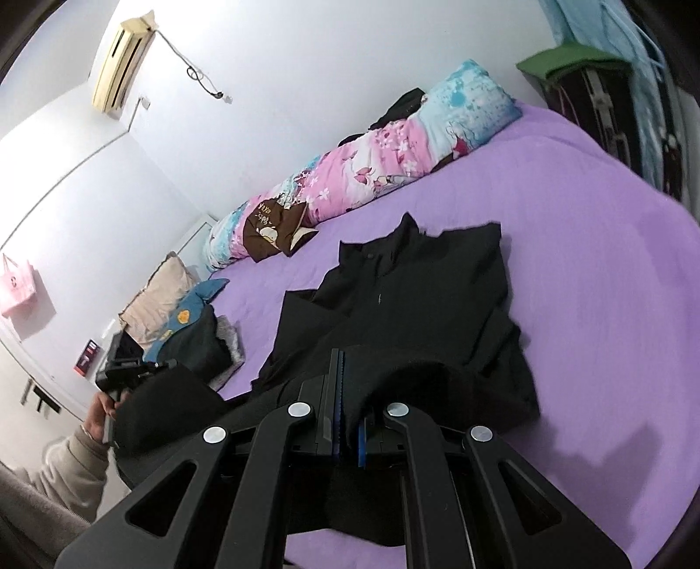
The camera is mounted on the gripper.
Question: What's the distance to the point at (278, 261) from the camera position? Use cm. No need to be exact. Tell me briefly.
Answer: I'd say 112 centimeters.

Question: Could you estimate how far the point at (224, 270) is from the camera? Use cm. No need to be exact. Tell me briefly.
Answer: It's roughly 162 centimeters from the lens.

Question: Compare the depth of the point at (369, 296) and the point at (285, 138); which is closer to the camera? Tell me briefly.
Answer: It looks like the point at (369, 296) is nearer.

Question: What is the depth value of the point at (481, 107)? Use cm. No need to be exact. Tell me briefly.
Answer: I'd say 59 centimeters.

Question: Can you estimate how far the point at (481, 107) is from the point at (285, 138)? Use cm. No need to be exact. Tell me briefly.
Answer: Around 105 centimeters.

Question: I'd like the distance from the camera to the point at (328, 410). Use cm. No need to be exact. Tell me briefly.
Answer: It's roughly 8 centimeters from the lens.

